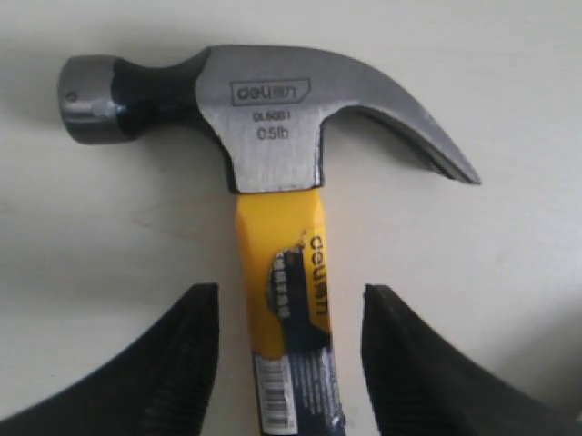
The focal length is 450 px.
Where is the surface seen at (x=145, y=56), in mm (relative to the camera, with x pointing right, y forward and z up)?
(-42, 133, 42)

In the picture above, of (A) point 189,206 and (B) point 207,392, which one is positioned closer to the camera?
(B) point 207,392

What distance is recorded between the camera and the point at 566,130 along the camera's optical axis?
14.9 cm

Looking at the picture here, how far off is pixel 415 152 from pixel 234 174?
59 mm

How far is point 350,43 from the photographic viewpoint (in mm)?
139

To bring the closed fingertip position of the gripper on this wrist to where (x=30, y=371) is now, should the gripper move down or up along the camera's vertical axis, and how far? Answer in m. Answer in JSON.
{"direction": "down", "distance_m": 0.022}

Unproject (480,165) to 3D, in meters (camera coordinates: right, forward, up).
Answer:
(0.062, 0.147, 0.011)

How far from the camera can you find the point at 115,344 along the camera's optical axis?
5.53 inches

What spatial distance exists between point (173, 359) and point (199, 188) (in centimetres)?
6.7

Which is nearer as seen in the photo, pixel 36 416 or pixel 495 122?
pixel 36 416

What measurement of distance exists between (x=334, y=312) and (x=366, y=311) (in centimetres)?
4.3

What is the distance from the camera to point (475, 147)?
0.480ft

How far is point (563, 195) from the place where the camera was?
0.495ft

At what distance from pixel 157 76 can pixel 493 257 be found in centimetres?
11.9

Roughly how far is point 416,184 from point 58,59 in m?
0.115

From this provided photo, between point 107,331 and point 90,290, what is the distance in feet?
0.047

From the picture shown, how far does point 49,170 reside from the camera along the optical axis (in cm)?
13.3

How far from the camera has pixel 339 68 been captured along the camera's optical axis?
4.57 inches

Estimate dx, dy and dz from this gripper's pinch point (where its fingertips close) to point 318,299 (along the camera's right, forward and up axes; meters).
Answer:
(0.006, 0.003, 0.004)

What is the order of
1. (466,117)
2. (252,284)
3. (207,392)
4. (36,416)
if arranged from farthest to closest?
1. (466,117)
2. (252,284)
3. (207,392)
4. (36,416)

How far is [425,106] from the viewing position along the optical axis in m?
0.143

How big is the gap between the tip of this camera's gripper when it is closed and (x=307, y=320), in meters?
0.005

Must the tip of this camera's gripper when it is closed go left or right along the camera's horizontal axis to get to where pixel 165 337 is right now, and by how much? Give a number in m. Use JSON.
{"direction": "left", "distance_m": 0.025}

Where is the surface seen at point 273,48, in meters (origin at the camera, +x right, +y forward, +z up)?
(-0.004, 0.114, 0.038)

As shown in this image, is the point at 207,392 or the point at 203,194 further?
the point at 203,194

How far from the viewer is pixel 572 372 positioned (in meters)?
0.158

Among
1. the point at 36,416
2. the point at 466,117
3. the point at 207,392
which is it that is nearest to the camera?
the point at 36,416
